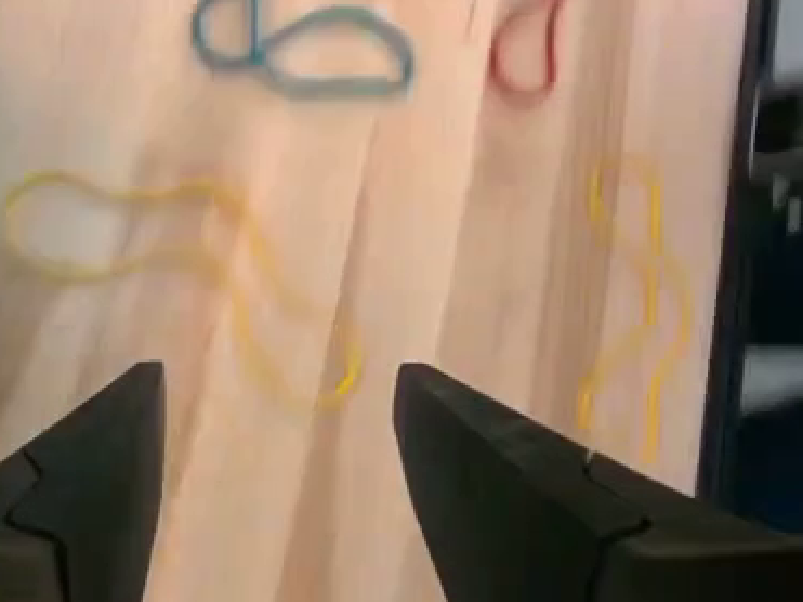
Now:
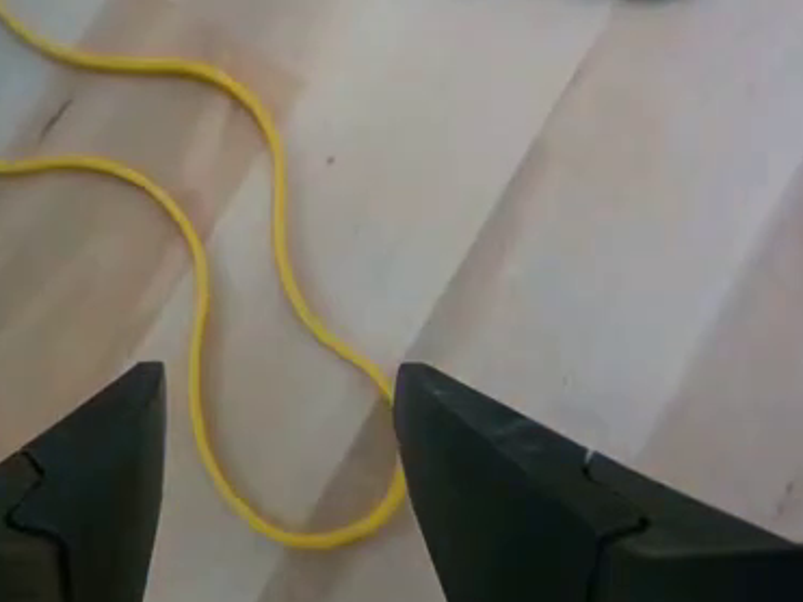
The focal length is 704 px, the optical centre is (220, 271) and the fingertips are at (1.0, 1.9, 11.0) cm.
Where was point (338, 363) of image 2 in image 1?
[308, 325]
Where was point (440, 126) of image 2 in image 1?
[319, 185]
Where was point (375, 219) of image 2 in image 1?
[303, 243]
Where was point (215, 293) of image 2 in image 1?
[240, 309]
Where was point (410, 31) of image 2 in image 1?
[293, 137]
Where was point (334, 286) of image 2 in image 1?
[294, 285]
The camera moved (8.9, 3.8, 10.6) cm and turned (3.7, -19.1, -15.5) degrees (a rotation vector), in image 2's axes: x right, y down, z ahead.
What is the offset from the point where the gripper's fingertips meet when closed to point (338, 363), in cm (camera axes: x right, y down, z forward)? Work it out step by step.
Same point in image 1: (308, 325)
Lens distortion: small
With the camera's turn undone = (308, 325) rotated by (-3.7, 19.1, 15.5) degrees = (538, 437)
Disparity in x = 538 - 338 = 200 px
Pixels from centre = 538 - 220 = 318 px
Depth = (focal length × move right - pixels from centre × move ahead) / disparity = (704 × 8.9 - 318 × 10.6) / 200 = (6265.6 - 3370.8) / 200 = 2894.8 / 200 = 14.5 cm
Right of the camera = (x - centre x) × depth / focal length = (338 - 220) × 14.5 / 704 = 2.4 cm
Down from the camera = (y - centre y) × depth / focal length = (363 - 271) × 14.5 / 704 = 1.9 cm
From the fingertips = (right, down, depth) - fingertips = (2.4, 1.9, 14.5) - (1.0, 1.9, 11.0) = (1.4, 0.0, 3.5) cm
Between the fingers? no
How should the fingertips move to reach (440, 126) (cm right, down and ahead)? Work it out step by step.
Same point in image 1: (319, 185)
Lens distortion: small
With the camera's turn undone = (319, 185) rotated by (-3.7, 19.1, 15.5) degrees = (592, 290)
Disparity in y = 290 - 126 = 164 px
Pixels from centre = 290 - 271 = 19 px
Depth = (focal length × move down - pixels from centre × move ahead) / disparity = (704 × 3.8 - 19 × 10.6) / 164 = (2675.2 - 201.4) / 164 = 2473.8 / 164 = 15.1 cm
Right of the camera = (x - centre x) × depth / focal length = (440 - 220) × 15.1 / 704 = 4.7 cm
Down from the camera = (y - centre y) × depth / focal length = (126 - 271) × 15.1 / 704 = -3.1 cm
From the fingertips = (right, down, depth) - fingertips = (4.7, -3.1, 15.1) - (1.0, 1.9, 11.0) = (3.7, -5.0, 4.1) cm
Between the fingers? no
